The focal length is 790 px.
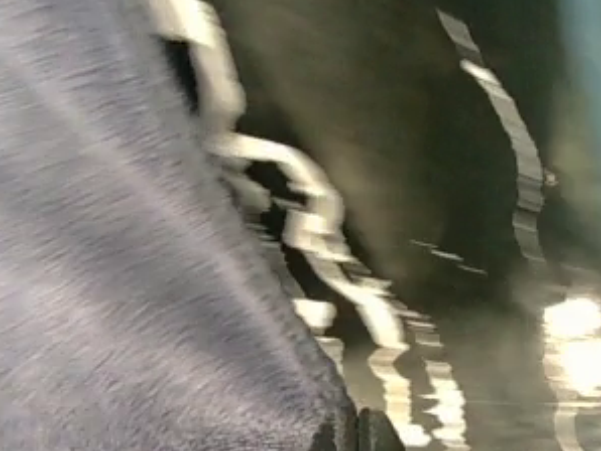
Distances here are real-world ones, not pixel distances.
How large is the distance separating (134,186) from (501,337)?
3.25 inches

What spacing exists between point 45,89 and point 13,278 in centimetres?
3.8

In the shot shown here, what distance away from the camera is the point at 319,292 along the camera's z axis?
173mm

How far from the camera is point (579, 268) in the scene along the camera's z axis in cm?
16.1

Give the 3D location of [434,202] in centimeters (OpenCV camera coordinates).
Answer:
(2.8, -0.5, 16.3)

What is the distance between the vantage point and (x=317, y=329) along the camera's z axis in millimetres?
175

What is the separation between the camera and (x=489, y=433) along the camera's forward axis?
0.17 m

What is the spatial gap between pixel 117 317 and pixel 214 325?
0.070ft

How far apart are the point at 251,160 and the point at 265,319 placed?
0.03 m

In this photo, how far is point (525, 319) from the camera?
0.545 ft

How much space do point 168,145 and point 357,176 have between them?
0.04 metres

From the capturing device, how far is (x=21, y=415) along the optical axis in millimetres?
169

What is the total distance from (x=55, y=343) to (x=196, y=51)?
0.07 metres

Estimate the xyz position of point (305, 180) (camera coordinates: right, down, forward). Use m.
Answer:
(0.001, -0.009, 0.167)

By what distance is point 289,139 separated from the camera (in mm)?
165

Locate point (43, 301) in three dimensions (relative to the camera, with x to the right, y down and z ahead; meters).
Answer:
(-0.052, 0.016, 0.166)

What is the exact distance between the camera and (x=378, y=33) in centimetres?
15.7

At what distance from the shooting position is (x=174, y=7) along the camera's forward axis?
16.3cm
